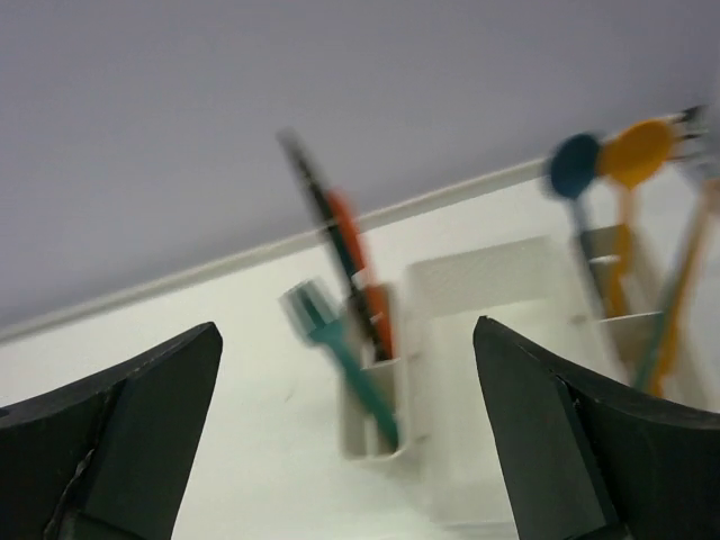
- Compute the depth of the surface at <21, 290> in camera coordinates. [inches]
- It's about 25.4 in away.
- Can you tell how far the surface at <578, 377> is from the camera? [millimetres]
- Roughly 93 mm from the viewpoint.
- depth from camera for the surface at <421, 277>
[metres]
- Its depth is about 0.400 m.
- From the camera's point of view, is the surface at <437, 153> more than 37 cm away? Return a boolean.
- True
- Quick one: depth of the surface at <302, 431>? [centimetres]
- That's 42.7 cm.
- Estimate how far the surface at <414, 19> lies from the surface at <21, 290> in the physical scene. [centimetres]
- approx 65.2 cm
